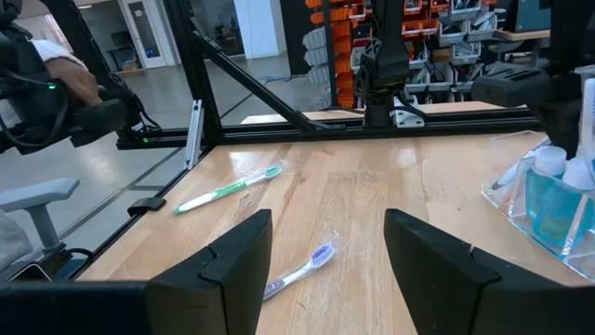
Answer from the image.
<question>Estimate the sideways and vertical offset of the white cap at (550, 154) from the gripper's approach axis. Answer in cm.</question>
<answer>Right: 22.4 centimeters, then down: 3.0 centimeters</answer>
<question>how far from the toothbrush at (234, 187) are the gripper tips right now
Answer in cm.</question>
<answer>40.4 centimeters</answer>
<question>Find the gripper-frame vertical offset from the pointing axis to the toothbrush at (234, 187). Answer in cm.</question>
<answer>Down: 14.8 centimeters</answer>
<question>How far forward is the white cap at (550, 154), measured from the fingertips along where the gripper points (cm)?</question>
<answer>16.8 centimeters</answer>
